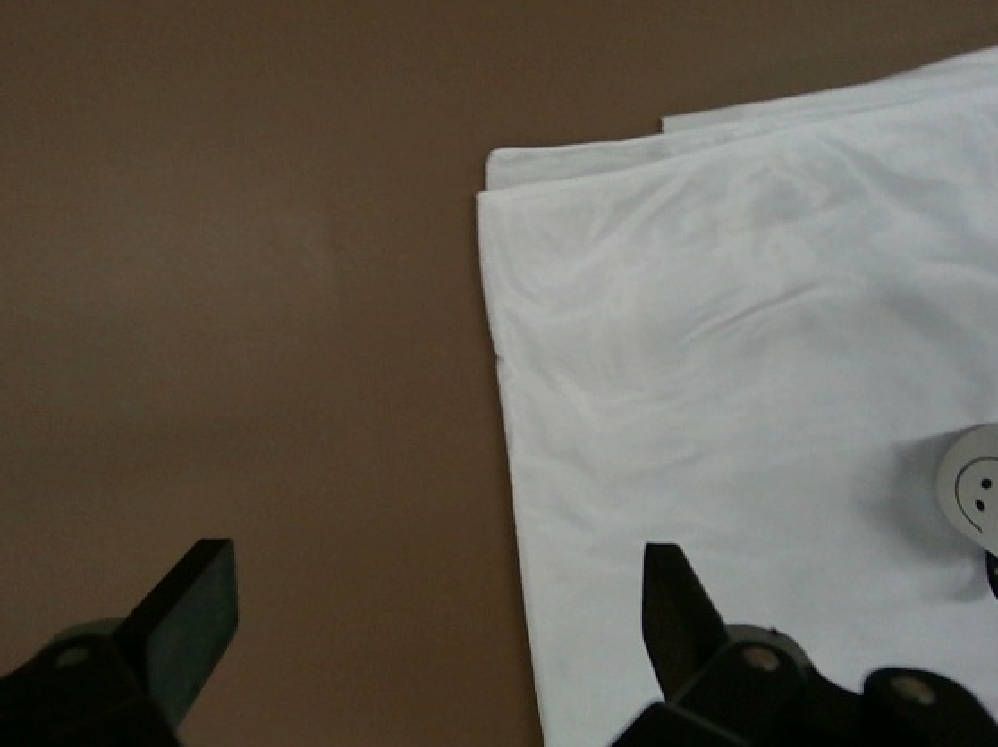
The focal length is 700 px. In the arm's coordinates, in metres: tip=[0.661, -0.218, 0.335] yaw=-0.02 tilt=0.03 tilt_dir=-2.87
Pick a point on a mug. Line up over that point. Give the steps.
Mug: pixel (979, 488)
Where the gripper would land: (481, 366)
Offset right in the image ≈ 0.323 m
Offset up in the image ≈ -0.076 m
Image right, in the arm's axes = (cos(yaw), sin(yaw)) = (cos(-0.02), sin(-0.02)) = (1.000, -0.020)
Image up, in the arm's axes = (-sin(yaw), cos(yaw)) = (0.020, 1.000)
Move = offset right × image right + offset up × image up = 0.323 × (1.000, -0.020) + (-0.076) × (0.020, 1.000) = (0.321, -0.082) m
Target = tip + move = (0.661, -0.218) + (0.321, -0.082) = (0.982, -0.300) m
Length of the move = √(0.321² + (-0.082)²) = 0.331 m
Lined up to begin with (within 0.02 m)? 0.331 ≥ 0.02, so no
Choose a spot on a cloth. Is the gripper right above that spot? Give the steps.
Cloth: pixel (764, 354)
Where the gripper would land: (481, 366)
Offset right in the image ≈ 0.200 m
Offset up in the image ≈ 0.007 m
Image right, in the arm's axes = (cos(yaw), sin(yaw)) = (cos(-0.02), sin(-0.02)) = (1.000, -0.020)
Image up, in the arm's axes = (-sin(yaw), cos(yaw)) = (0.020, 1.000)
Move = offset right × image right + offset up × image up = 0.200 × (1.000, -0.020) + 0.007 × (0.020, 1.000) = (0.200, 0.003) m
Target = tip + move = (0.661, -0.218) + (0.200, 0.003) = (0.861, -0.215) m
Length of the move = √(0.200² + 0.003²) = 0.200 m
Lined up (within 0.02 m)? 0.200 ≥ 0.02, so no
